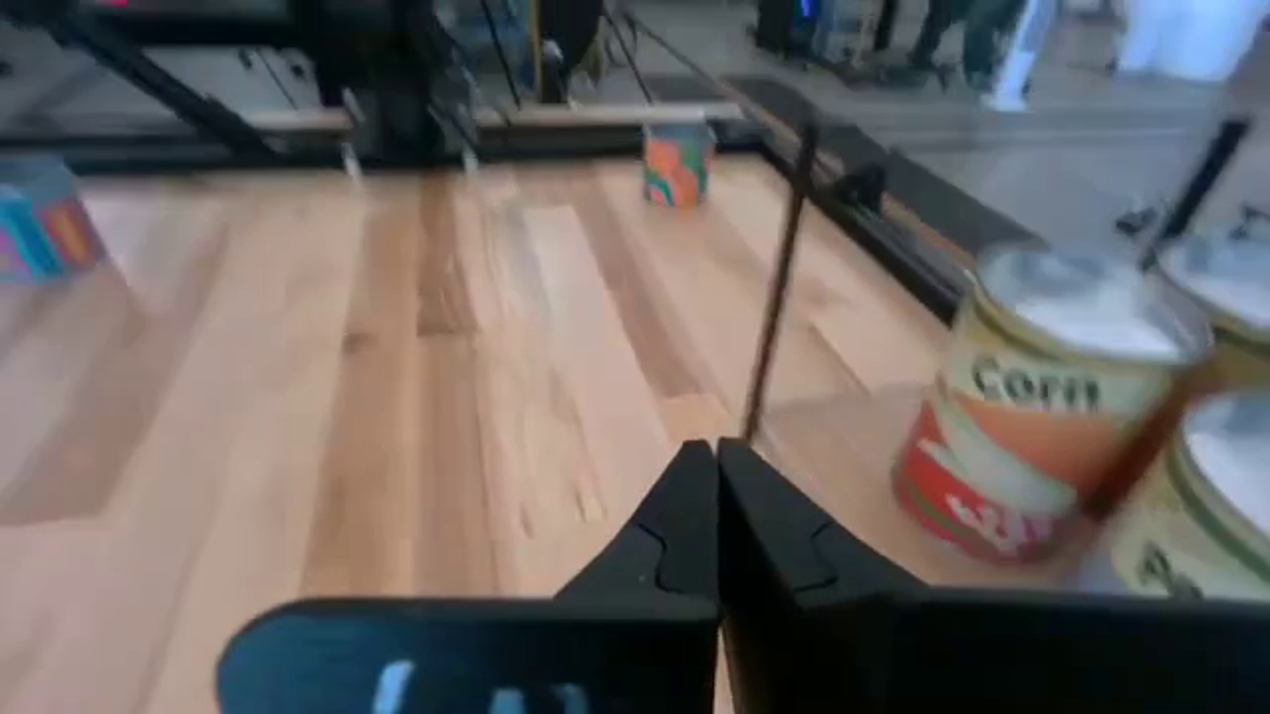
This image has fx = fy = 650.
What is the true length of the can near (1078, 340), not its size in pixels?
approx. 4.5 inches
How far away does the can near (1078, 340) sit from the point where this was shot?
approx. 7.3 inches
